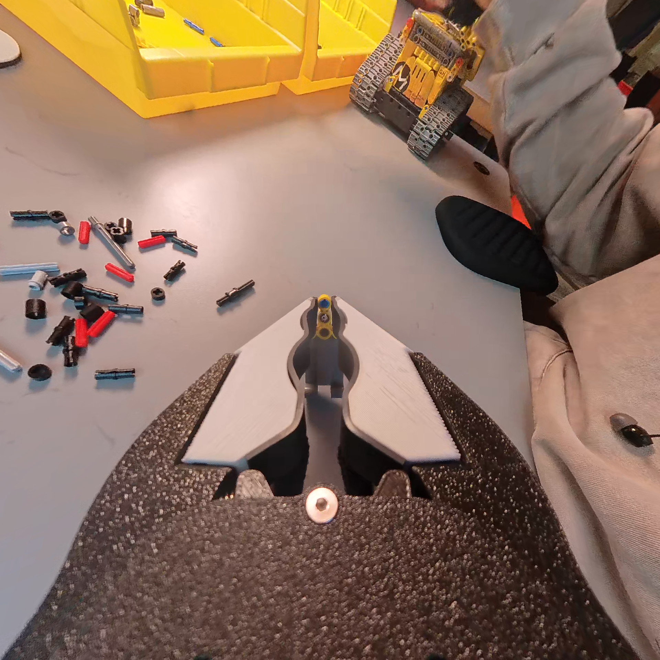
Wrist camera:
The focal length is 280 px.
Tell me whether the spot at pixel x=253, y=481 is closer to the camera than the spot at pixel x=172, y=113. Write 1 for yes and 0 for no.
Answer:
1
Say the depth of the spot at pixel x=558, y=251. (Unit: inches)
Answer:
14
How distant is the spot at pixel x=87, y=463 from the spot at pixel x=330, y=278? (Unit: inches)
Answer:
7
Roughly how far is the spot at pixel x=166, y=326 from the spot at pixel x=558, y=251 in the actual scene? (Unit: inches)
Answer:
18
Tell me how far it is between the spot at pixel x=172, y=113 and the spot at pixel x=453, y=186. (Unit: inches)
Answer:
14
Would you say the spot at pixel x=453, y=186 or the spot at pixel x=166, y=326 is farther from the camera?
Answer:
spot at pixel x=453, y=186
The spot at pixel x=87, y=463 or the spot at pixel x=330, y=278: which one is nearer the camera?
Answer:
spot at pixel x=87, y=463
